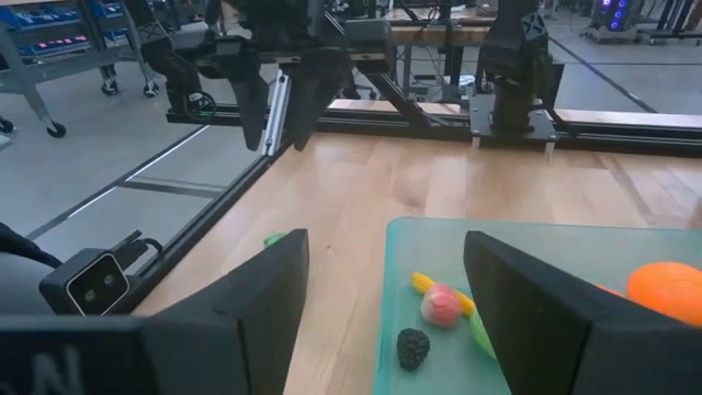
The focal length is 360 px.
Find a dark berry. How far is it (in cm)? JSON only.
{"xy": [412, 340], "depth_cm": 24.9}
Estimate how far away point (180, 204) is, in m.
2.002
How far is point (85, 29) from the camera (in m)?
3.555
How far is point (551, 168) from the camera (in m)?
0.490
